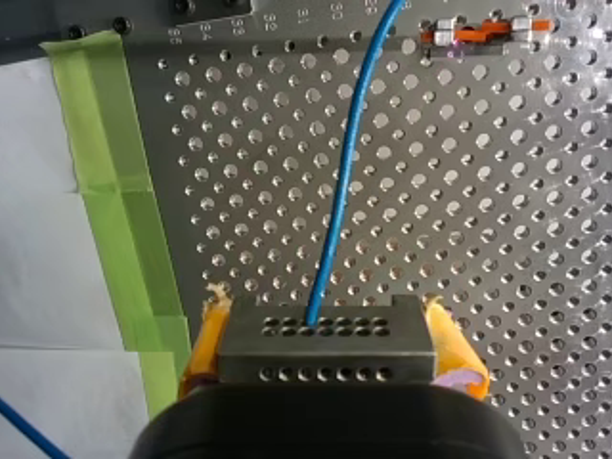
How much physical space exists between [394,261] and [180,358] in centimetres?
17.3

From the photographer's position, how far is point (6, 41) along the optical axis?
37.7cm

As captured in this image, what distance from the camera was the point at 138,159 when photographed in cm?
38.3

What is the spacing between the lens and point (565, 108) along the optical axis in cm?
33.9

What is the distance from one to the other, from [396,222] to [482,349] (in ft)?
0.35

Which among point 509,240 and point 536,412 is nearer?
point 509,240

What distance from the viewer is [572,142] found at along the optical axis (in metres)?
0.35

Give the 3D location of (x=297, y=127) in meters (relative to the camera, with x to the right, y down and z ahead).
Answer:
(-0.005, -0.064, 0.363)

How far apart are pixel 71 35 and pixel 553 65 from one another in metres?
0.29

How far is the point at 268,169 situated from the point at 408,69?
0.11 metres

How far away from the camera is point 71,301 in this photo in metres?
0.42

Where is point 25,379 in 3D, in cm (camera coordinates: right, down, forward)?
(-21.7, 11.6, 44.9)

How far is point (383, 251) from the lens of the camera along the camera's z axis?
378 millimetres

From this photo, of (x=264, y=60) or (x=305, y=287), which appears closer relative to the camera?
(x=264, y=60)

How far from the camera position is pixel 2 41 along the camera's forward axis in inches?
14.87

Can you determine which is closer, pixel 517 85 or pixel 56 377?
pixel 517 85

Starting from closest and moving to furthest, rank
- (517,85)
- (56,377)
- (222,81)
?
(517,85) < (222,81) < (56,377)

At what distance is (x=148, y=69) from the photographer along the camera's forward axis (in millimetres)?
366

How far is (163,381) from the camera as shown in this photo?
42.9 cm

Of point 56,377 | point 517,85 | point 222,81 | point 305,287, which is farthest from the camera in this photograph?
point 56,377

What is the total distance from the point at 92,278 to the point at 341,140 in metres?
0.20

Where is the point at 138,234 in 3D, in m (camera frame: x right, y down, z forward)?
(-0.115, 0.003, 0.398)
